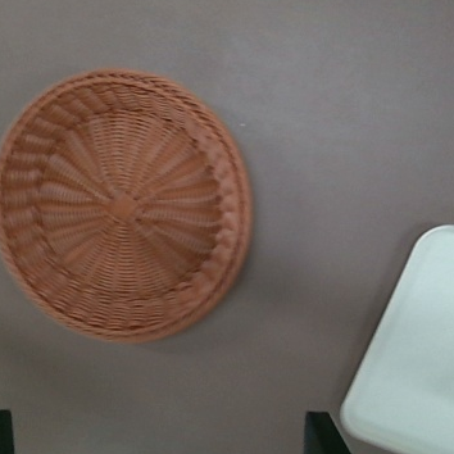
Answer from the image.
The basket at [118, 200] is on the left or the right of the end effector? Answer: In this image, the basket sits on the gripper's left.
How far ahead, along the approach direction, is the basket from the gripper fingers? Answer: Counting only the direction the gripper points, the basket is ahead of the jaw tips by 429 mm.
Looking at the wrist camera feed, what's the up/down separation between the basket and the gripper's pointing line? Answer: The up/down move of the end effector in its own frame that lines it up with the basket is 50 mm up.
